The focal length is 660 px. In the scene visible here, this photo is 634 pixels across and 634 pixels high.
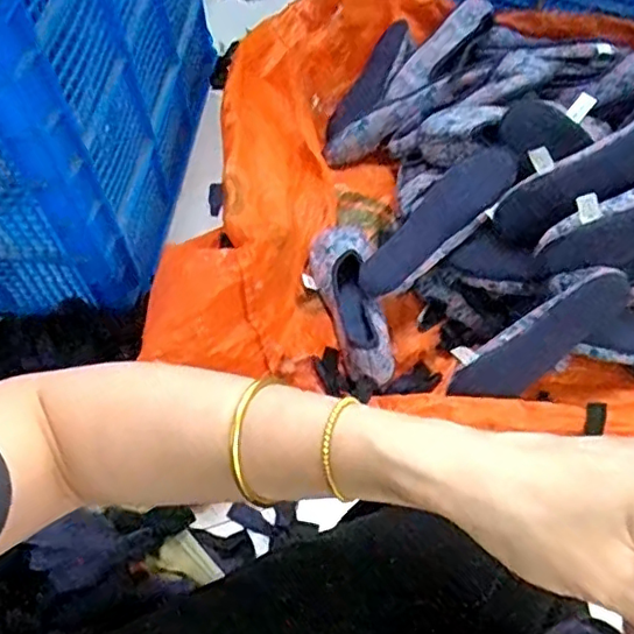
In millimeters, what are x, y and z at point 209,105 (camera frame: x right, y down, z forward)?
(-200, -393, 1232)

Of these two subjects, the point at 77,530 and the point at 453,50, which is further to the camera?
the point at 453,50

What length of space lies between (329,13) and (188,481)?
105.3 centimetres

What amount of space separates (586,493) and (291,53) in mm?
1086

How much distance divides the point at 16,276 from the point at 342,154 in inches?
21.33

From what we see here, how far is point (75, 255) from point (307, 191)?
369mm

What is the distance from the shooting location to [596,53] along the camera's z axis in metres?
1.127

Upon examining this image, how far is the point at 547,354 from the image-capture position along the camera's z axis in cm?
83.9

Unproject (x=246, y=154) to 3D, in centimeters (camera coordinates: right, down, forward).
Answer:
(-10.7, -24.6, 100.2)

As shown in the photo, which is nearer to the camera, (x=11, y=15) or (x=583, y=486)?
(x=583, y=486)

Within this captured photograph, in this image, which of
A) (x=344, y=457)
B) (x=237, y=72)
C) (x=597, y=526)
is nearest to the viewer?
(x=597, y=526)

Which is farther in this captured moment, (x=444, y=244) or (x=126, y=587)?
(x=444, y=244)

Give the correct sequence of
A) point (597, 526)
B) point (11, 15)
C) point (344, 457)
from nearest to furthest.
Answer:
point (597, 526) < point (344, 457) < point (11, 15)

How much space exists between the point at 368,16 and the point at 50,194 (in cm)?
69.3

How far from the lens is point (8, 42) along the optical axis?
635 millimetres

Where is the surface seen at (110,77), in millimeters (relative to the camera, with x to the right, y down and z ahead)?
(-263, -304, 842)

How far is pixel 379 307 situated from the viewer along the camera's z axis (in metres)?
0.928

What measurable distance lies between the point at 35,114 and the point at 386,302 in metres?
0.510

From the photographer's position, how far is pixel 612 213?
0.778 meters

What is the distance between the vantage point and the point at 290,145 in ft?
3.609

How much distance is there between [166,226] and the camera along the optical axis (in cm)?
108.2

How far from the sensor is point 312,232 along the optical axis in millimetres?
1032

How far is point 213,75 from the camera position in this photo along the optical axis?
4.166 ft
